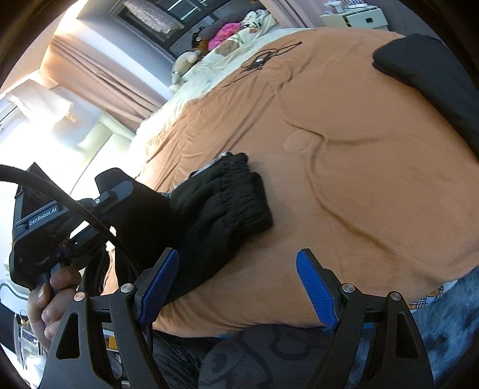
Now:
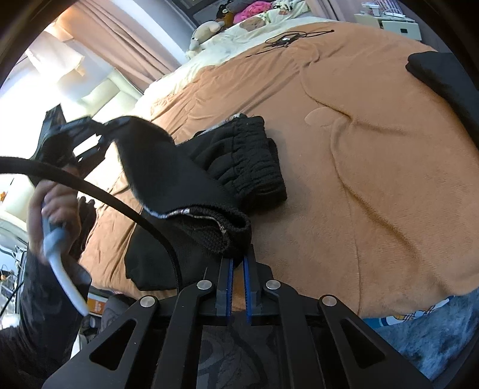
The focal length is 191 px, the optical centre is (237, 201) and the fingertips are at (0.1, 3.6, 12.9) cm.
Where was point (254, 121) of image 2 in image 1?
[238, 159]
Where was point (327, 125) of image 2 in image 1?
[303, 149]
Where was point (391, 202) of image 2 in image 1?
[367, 211]
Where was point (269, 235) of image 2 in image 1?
[261, 261]
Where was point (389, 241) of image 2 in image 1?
[368, 248]
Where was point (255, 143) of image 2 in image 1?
[239, 180]
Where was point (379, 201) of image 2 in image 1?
[355, 213]
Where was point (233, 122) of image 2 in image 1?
[220, 162]
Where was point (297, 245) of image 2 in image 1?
[286, 266]
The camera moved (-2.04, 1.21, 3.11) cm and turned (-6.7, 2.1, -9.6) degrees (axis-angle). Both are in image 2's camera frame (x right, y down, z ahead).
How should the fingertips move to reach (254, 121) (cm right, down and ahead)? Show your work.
Same point in image 1: (238, 159)
Lens distortion: too large to triangulate
Depth by eye: about 23.8 cm
Right of the camera: about 2.4 cm
Down from the camera: about -10.7 cm
From the fingertips = (right, down, depth) - fingertips = (2.4, -10.7, 23.8) - (0.1, 3.6, 12.9) = (2.3, -14.3, 10.9) cm
Is that point where the fingertips would close? no
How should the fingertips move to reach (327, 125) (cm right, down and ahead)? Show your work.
Same point in image 1: (303, 149)
Lens distortion: too large to triangulate
Depth by eye: about 22.6 cm
Right of the camera: about 12.4 cm
Down from the camera: about -10.4 cm
From the fingertips = (right, down, depth) - fingertips = (12.4, -10.4, 22.6) - (0.1, 3.6, 12.9) = (12.3, -14.0, 9.7) cm
Is that point where the fingertips would close? no
